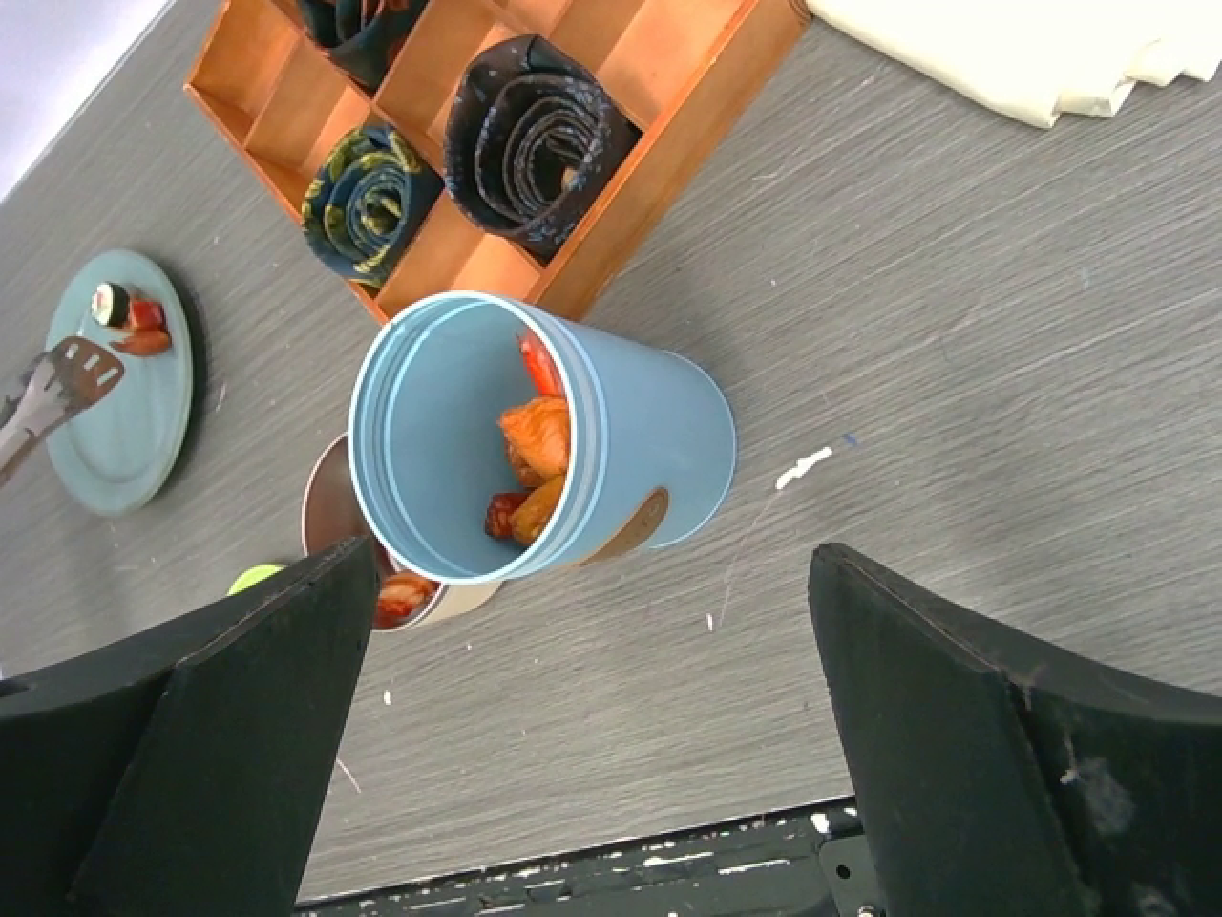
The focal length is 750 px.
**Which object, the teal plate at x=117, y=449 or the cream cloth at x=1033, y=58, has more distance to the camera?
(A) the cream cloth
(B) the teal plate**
(B) the teal plate

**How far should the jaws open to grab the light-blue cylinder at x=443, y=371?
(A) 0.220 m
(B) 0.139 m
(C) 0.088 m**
(C) 0.088 m

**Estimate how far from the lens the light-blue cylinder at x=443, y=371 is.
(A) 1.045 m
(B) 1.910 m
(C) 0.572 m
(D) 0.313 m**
(D) 0.313 m

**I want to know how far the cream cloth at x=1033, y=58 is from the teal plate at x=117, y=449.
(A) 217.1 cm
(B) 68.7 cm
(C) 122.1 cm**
(B) 68.7 cm

